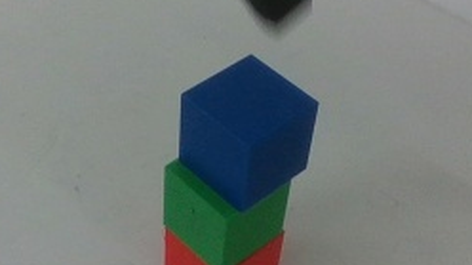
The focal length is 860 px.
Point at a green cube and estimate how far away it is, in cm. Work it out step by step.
Pixel: (223, 233)
Edges: (163, 210), (279, 234)
Size in pixels = √((279 - 163)² + (234 - 210)²) = 118 px
True size ≈ 6.7 cm
Distance = focal length · true size / size in pixels = 860 · 6.7 / 118 = 48.8 cm
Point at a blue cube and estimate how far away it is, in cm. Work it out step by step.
Pixel: (244, 111)
Edges: (197, 87), (296, 173)
Size in pixels = √((296 - 197)² + (173 - 87)²) = 131 px
True size ≈ 6.9 cm
Distance = focal length · true size / size in pixels = 860 · 6.9 / 131 = 45.3 cm
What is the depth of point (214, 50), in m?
0.680
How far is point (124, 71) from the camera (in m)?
0.658
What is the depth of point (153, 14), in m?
0.706
